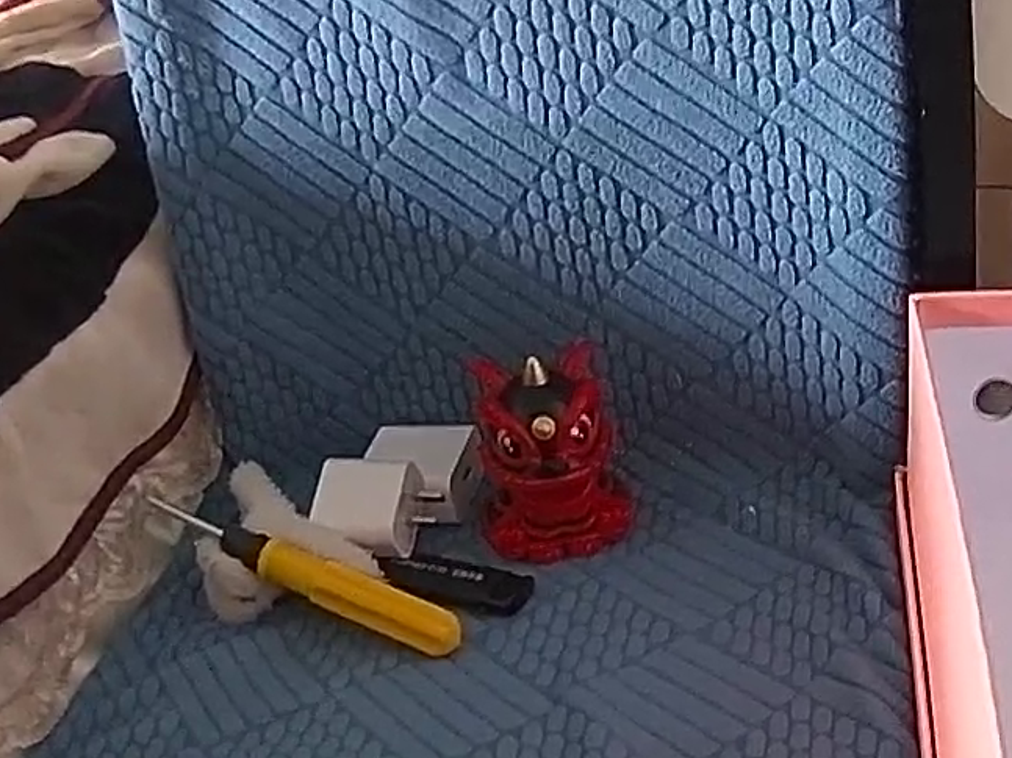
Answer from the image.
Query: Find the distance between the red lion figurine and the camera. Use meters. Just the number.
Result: 0.518
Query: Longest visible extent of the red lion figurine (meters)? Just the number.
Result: 0.094
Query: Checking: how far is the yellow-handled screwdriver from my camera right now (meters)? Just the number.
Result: 0.498
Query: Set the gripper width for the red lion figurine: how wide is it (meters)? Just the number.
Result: 0.059
